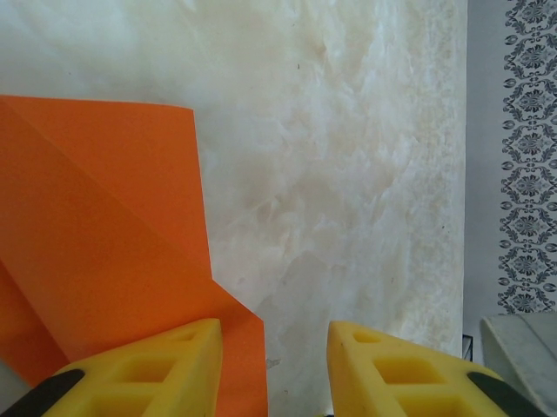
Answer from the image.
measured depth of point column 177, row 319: 9.0 centimeters
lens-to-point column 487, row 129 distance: 50.7 centimeters
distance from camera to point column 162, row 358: 7.2 centimeters
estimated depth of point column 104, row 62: 9.1 centimeters
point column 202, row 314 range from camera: 9.5 centimeters
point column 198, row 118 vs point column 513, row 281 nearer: point column 198, row 118
